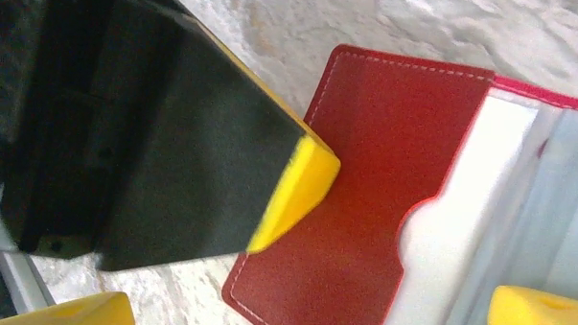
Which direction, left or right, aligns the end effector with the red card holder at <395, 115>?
Right
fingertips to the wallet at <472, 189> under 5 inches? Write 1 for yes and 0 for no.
1
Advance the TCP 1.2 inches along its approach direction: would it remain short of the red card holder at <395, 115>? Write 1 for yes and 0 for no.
1
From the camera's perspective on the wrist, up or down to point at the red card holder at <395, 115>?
Up
